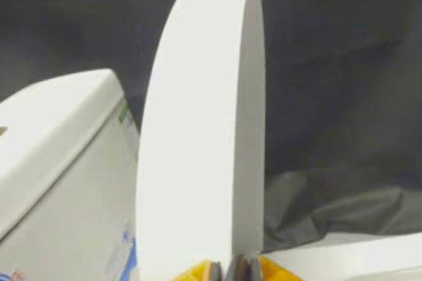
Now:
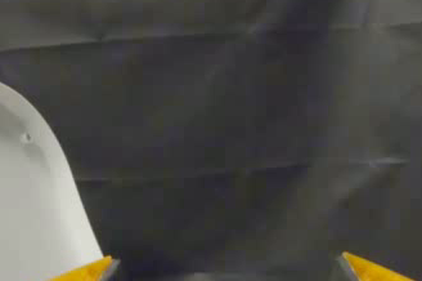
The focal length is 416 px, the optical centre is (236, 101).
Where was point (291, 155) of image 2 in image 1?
[387, 34]
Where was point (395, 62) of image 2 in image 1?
out of view
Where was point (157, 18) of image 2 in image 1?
out of view
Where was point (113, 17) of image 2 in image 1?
out of view
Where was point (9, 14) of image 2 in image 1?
out of view
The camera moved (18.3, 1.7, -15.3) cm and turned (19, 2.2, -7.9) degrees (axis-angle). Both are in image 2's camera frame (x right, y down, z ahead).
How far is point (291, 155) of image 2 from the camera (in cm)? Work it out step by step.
In image 1: (387, 34)
Lens distortion: too large to triangulate
Depth ~ 113.5 cm
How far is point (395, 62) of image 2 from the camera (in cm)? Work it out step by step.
In image 1: out of view, so can't triangulate
Depth ~ 104.4 cm
